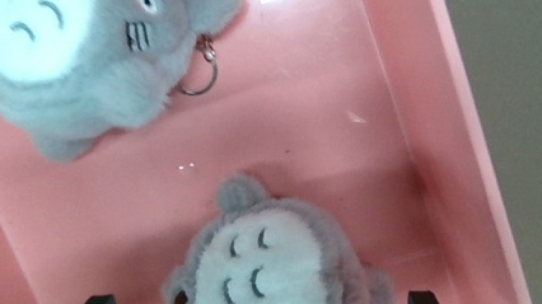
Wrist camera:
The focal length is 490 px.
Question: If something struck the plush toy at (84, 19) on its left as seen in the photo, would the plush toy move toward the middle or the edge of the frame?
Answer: The middle.

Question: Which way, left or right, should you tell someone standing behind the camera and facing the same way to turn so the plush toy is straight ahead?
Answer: Left.

